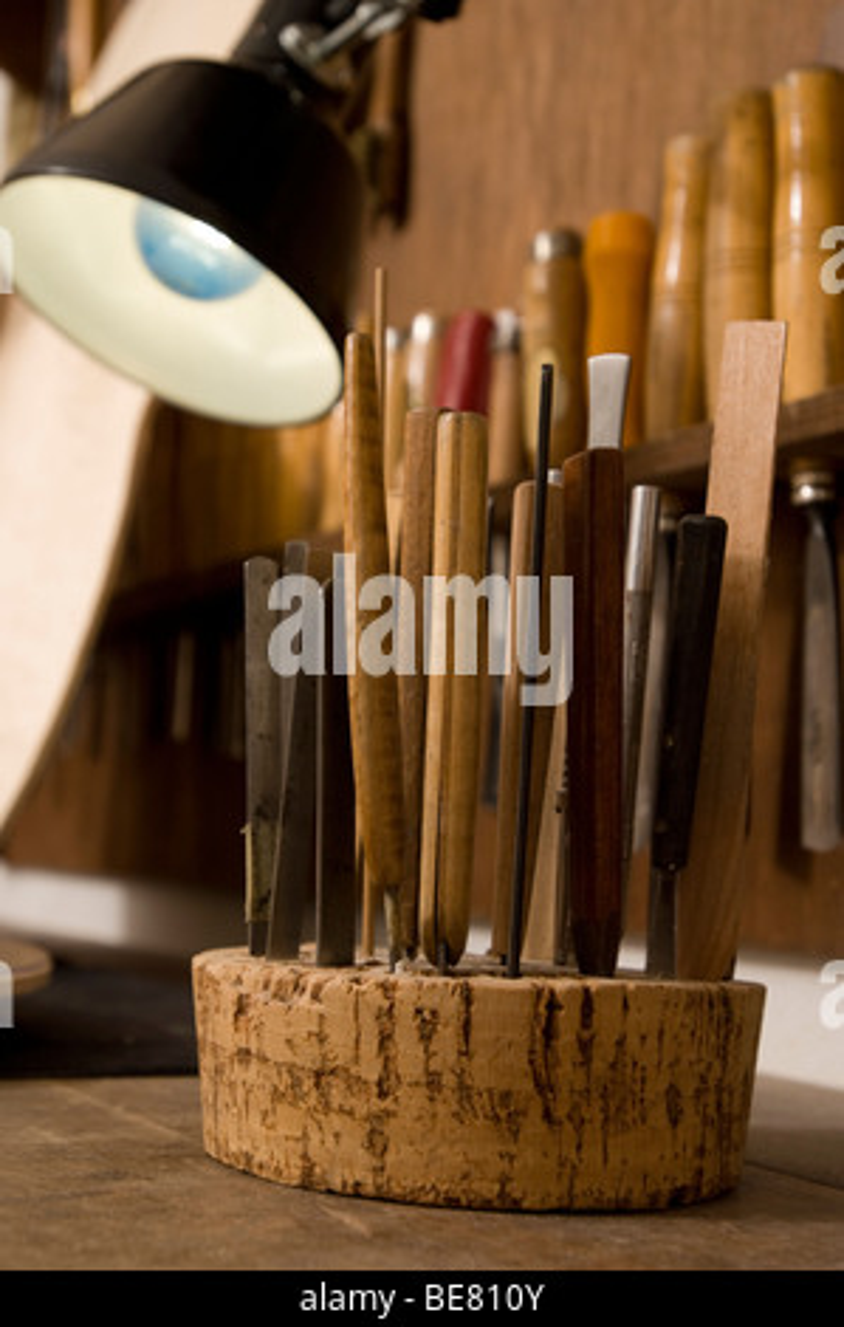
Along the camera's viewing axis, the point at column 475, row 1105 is 65.3 centimeters out.
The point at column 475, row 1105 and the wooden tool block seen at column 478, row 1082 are 0.6 centimeters apart.
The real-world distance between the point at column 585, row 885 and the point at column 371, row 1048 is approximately 7.4 centimeters.
